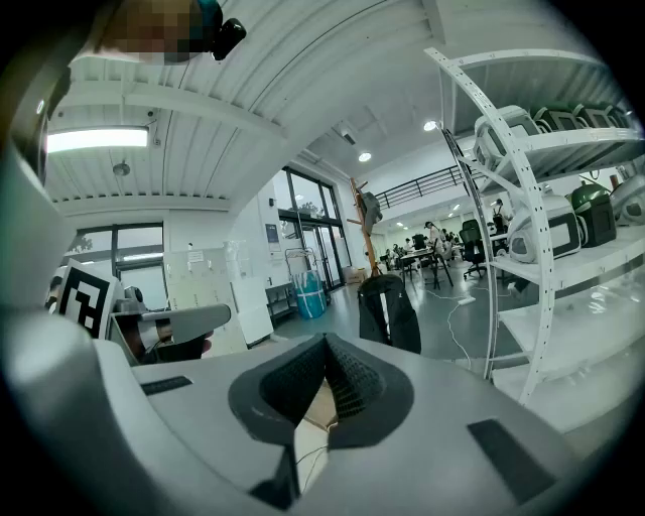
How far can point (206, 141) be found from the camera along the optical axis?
120.0 cm

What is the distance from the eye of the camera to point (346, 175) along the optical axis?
6.341 m

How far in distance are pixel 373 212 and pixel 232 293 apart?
2318 millimetres

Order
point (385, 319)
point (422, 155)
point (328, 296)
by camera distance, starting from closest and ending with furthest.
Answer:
point (385, 319) < point (328, 296) < point (422, 155)

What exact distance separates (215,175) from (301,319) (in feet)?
9.656

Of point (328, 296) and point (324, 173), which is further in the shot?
point (324, 173)

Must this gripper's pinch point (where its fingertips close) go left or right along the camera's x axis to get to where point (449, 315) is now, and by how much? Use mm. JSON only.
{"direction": "right", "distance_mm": 1497}

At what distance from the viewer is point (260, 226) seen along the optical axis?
3173mm

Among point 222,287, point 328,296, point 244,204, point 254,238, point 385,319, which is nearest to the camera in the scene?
point 385,319

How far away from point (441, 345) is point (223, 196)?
385.6 centimetres

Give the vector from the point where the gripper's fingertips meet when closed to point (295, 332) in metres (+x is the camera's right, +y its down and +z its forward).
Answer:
(-0.477, 1.144, 2.239)

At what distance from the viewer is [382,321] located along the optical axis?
74.2 cm

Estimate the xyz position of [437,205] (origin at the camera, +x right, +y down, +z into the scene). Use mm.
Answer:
(4380, -2119, 4949)

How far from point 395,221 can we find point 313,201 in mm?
3585

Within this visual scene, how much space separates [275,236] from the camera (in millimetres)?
3420

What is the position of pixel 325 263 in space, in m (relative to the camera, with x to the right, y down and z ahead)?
(-0.006, 0.139, 5.128)

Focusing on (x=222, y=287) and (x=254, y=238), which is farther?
(x=254, y=238)

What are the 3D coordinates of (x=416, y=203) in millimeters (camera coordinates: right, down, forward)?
(3674, -2269, 5378)

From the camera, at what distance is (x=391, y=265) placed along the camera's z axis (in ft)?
19.516

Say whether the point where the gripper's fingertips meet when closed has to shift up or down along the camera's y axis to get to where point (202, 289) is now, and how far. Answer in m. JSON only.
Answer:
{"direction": "down", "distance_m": 0.375}

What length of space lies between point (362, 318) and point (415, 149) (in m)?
7.255

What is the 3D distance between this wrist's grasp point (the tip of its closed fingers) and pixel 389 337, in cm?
77.0

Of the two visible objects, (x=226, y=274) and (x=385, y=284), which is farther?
(x=226, y=274)

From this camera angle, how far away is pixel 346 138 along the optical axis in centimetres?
409.6

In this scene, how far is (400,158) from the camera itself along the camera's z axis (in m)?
5.395

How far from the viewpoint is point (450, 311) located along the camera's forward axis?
5.037ft

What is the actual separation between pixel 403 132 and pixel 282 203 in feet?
16.484
